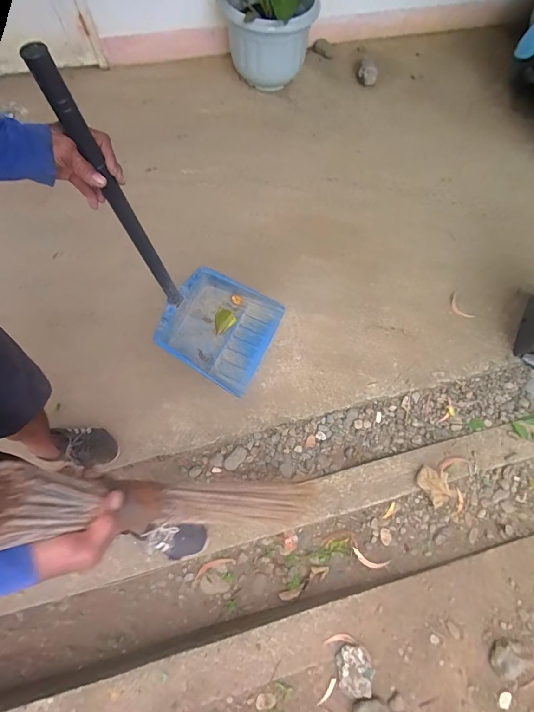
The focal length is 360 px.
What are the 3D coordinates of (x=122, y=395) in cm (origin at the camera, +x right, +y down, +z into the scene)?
(-47.8, 12.7, 122.6)

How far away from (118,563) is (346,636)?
0.643 meters

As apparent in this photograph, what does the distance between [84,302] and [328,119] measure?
4.390 ft

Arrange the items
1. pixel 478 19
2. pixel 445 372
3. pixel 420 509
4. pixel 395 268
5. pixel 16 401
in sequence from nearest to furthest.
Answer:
pixel 16 401 → pixel 420 509 → pixel 445 372 → pixel 395 268 → pixel 478 19

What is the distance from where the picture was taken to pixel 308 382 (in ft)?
4.069

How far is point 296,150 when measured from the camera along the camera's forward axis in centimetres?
158.6

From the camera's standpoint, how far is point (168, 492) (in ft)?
1.594

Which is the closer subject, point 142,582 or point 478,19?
point 142,582

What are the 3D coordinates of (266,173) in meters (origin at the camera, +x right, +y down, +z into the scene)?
(-0.002, -0.780, 1.523)

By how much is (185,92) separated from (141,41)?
335mm

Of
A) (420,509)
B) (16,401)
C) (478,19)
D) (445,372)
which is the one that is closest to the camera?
(16,401)

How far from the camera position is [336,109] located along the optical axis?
1.647 m

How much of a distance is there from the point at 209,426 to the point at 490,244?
4.590 ft

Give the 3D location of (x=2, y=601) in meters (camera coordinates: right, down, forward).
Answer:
(-0.716, 0.665, 1.037)

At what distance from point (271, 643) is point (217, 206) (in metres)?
1.489

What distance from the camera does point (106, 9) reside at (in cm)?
155.3

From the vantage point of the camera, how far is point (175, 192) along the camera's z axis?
1553 mm

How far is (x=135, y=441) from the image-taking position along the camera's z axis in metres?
1.178

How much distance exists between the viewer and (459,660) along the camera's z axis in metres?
0.941

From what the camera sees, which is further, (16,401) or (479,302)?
(479,302)

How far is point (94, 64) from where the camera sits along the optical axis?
5.387ft

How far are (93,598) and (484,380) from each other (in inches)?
59.05

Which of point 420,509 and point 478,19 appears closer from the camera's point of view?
point 420,509
